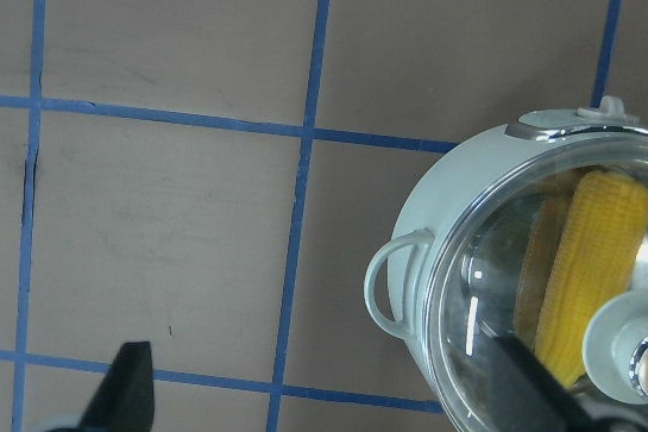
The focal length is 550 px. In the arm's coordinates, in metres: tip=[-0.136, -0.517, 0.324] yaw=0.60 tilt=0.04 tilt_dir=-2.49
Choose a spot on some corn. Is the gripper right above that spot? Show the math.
Corn: pixel (586, 267)
Spot straight below the gripper: (302, 179)
Error right in the picture ≈ 0.202 m
Error up in the picture ≈ -0.051 m
Picture right, in the arm's axes = (cos(yaw), sin(yaw)) = (cos(0.60), sin(0.60)) = (0.825, 0.565)
Picture up, in the arm's axes = (-sin(yaw), cos(yaw)) = (-0.565, 0.825)
Move = error right · picture right + error up · picture up = 0.202 · (0.825, 0.565) + (-0.051) · (-0.565, 0.825) = (0.195, 0.072) m
Goal = tip + move = (-0.136, -0.517) + (0.195, 0.072) = (0.059, -0.445) m
Length of the move = √(0.195² + 0.072²) = 0.208 m
Lined up (within 0.02 m)? 0.208 ≥ 0.02, so no
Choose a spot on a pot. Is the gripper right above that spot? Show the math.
Pot: pixel (419, 224)
Spot straight below the gripper: (302, 179)
Error right in the picture ≈ 0.084 m
Error up in the picture ≈ -0.020 m
Picture right, in the arm's axes = (cos(yaw), sin(yaw)) = (cos(0.60), sin(0.60)) = (0.825, 0.565)
Picture up, in the arm's axes = (-sin(yaw), cos(yaw)) = (-0.565, 0.825)
Move = error right · picture right + error up · picture up = 0.084 · (0.825, 0.565) + (-0.020) · (-0.565, 0.825) = (0.081, 0.031) m
Goal = tip + move = (-0.136, -0.517) + (0.081, 0.031) = (-0.055, -0.486) m
Length of the move = √(0.081² + 0.031²) = 0.087 m
Lined up (within 0.02 m)? 0.087 ≥ 0.02, so no
